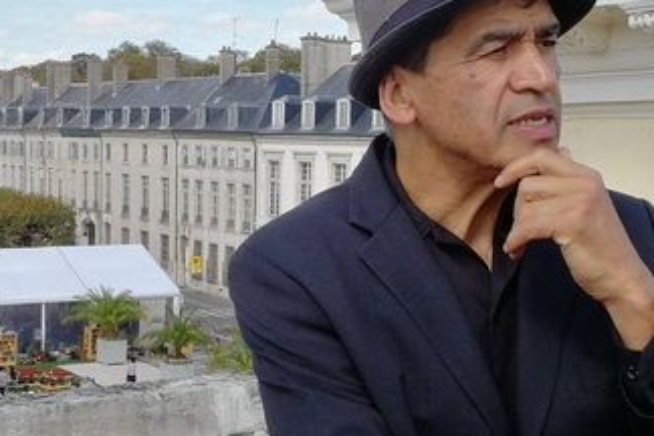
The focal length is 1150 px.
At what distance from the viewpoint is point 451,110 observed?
180 cm

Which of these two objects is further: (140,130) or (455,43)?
(140,130)

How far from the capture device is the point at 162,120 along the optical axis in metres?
58.0

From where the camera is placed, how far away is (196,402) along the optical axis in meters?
3.47

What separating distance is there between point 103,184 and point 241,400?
61.3m

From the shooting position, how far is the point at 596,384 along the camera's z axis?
69.5 inches

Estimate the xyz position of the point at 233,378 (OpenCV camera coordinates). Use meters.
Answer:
(-0.29, 0.50, 3.60)

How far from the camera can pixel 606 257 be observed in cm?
165

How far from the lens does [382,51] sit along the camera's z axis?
1.79 meters

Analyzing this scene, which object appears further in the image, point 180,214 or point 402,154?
point 180,214

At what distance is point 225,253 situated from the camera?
5378 cm

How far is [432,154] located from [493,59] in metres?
0.19

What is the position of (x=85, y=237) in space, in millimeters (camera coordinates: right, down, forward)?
(-14007, 1112, 66589)

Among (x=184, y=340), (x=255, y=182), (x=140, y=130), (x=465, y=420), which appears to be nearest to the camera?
(x=465, y=420)

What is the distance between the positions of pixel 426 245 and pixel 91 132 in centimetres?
6372

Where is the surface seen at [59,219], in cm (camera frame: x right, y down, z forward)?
(-1329, 5, 5693)

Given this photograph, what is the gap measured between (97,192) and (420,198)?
63.5m

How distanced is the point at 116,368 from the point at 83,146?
3431 centimetres

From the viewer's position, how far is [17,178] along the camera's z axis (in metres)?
73.5

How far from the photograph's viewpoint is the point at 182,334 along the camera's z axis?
28.6 metres

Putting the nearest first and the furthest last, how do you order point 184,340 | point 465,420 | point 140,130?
1. point 465,420
2. point 184,340
3. point 140,130

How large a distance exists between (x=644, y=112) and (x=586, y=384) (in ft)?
8.83
